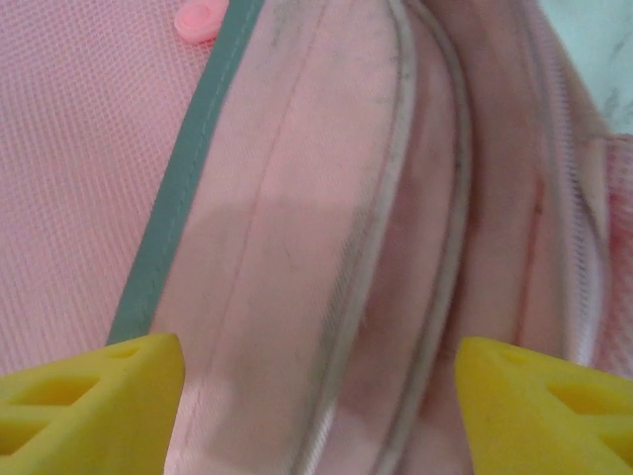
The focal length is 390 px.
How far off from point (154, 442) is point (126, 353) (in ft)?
0.065

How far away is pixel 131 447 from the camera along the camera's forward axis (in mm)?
71

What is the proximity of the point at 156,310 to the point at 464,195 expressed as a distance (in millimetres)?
92

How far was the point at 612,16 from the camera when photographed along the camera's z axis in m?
0.171

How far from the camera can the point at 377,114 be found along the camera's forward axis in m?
0.099

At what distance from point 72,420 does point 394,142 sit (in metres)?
0.086

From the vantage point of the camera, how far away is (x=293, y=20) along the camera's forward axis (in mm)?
106

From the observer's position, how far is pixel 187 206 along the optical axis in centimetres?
10.6

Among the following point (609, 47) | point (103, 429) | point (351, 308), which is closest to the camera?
point (103, 429)

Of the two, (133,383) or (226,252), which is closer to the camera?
(133,383)

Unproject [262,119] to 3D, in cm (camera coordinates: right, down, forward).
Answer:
(-1.4, -3.2, 10.5)

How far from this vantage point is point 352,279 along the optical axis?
9.7 cm

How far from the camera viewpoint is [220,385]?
9.8 cm

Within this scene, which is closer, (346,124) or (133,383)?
(133,383)

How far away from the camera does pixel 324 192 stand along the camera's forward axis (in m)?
0.100

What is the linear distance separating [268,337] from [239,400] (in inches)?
0.68

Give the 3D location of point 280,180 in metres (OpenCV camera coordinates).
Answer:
(-0.009, -0.014, 0.102)

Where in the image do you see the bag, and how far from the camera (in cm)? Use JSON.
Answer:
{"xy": [297, 197], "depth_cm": 10.1}
